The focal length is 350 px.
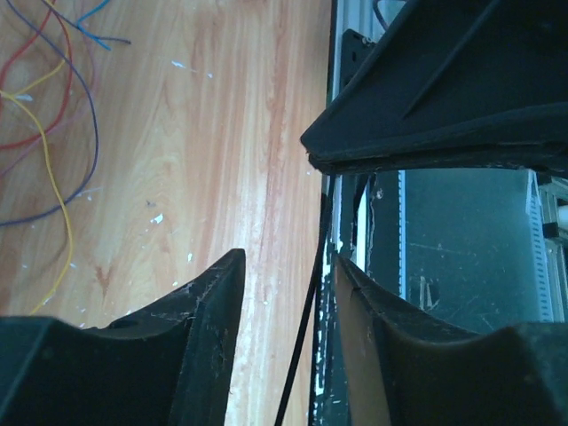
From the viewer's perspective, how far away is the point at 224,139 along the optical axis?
35.4 centimetres

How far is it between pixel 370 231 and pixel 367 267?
0.152 feet

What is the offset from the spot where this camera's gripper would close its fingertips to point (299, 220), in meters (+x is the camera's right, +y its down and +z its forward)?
(0.012, -0.014, 0.231)

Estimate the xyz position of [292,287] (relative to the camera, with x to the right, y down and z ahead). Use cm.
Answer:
(0.3, 7.4, 35.9)

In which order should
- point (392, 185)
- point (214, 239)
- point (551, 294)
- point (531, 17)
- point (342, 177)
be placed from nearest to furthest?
1. point (531, 17)
2. point (214, 239)
3. point (342, 177)
4. point (392, 185)
5. point (551, 294)

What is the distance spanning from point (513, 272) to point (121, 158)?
0.619 metres

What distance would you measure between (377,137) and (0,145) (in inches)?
11.22

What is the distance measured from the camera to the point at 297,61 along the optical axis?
0.427 metres

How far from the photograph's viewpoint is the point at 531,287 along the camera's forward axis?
0.605 meters

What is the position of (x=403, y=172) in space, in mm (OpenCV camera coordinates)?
(161, -61, 488)

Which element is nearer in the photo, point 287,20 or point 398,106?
point 398,106

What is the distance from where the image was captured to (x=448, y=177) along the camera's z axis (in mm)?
540

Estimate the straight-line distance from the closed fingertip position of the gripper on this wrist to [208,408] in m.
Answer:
0.076

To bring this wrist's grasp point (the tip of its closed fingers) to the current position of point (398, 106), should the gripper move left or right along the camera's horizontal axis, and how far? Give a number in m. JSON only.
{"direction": "right", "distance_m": 0.037}

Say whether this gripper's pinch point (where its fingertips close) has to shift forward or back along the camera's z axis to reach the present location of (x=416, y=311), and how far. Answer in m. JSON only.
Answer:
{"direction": "back", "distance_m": 0.064}

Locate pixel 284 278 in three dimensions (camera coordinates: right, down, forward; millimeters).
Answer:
(-5, 64, 357)

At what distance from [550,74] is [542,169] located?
3.6cm

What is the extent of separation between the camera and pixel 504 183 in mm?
630

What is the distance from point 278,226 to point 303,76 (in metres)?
0.195

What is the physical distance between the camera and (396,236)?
0.455m

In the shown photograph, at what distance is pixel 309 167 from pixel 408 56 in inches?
11.29

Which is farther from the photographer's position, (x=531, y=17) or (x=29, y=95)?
(x=29, y=95)

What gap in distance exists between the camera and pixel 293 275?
1.191 feet

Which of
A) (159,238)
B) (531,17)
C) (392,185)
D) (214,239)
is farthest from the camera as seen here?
(392,185)

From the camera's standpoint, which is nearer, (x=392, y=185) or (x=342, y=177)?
(x=342, y=177)

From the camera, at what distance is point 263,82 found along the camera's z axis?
0.393 metres

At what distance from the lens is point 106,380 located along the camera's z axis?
0.042m
